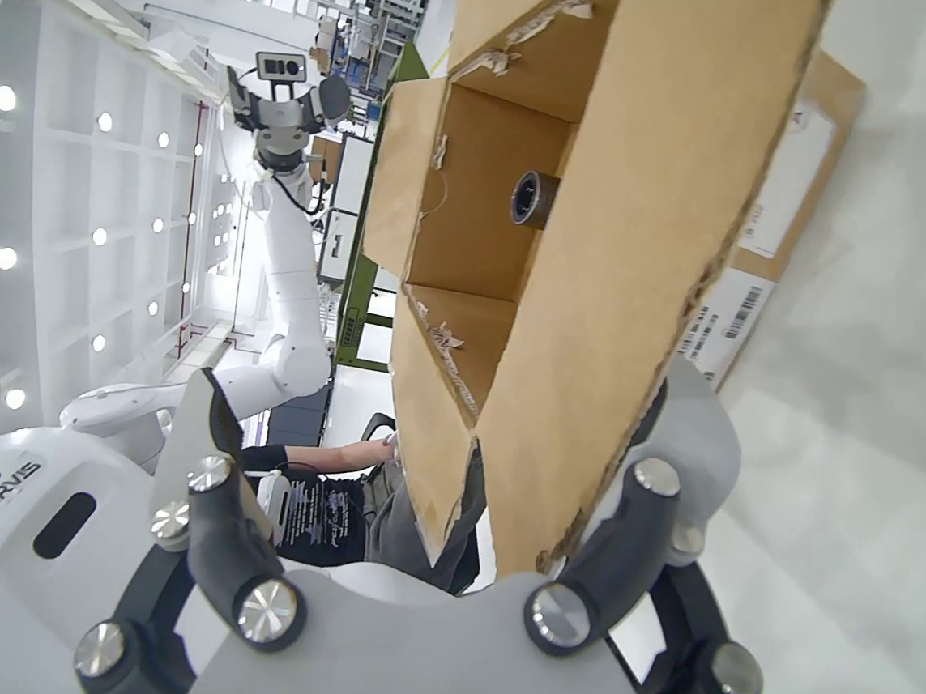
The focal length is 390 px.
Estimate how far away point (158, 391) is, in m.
0.543
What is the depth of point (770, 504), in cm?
20.4
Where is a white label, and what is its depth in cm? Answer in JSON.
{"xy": [797, 159], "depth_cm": 18.2}
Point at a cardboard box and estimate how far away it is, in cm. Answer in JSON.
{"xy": [657, 201], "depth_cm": 11.7}
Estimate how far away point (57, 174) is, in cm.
404.0
